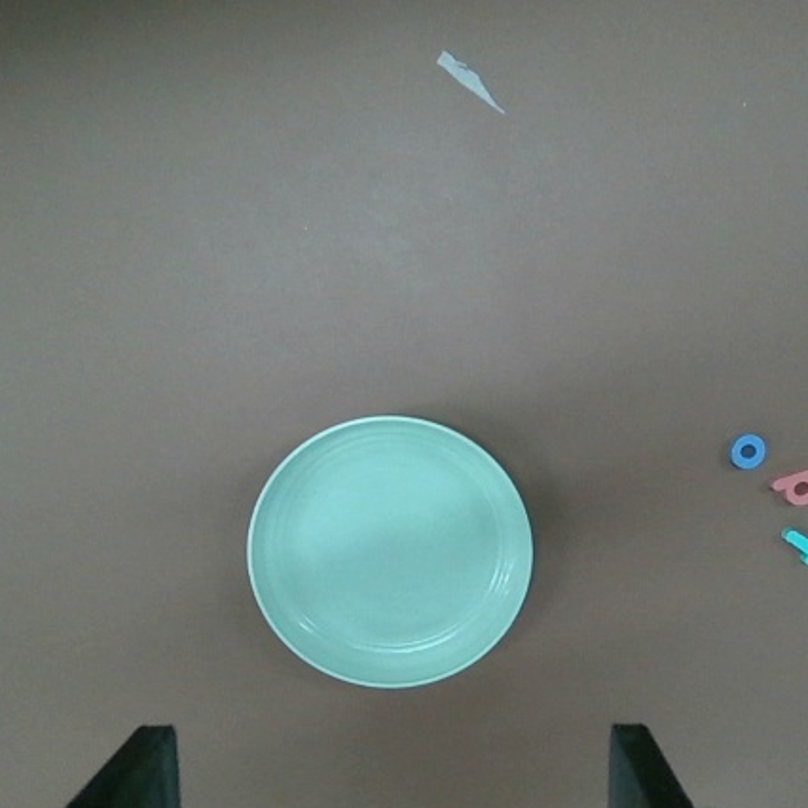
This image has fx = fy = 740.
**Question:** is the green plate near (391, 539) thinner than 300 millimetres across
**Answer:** yes

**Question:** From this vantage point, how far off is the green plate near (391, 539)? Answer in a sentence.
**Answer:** The distance between the lens and the green plate near (391, 539) is 531 millimetres.

